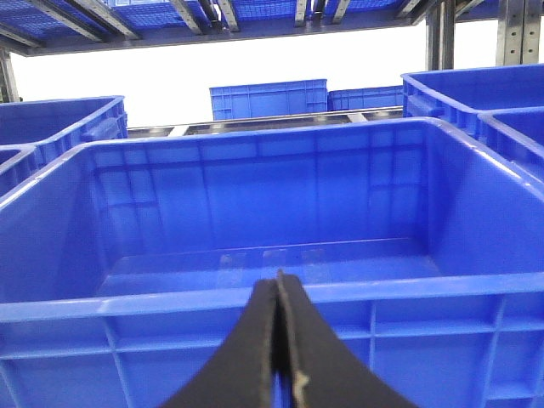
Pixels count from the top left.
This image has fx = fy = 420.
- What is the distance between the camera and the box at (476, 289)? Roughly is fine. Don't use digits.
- twenty-one centimetres
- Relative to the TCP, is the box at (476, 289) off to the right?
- yes
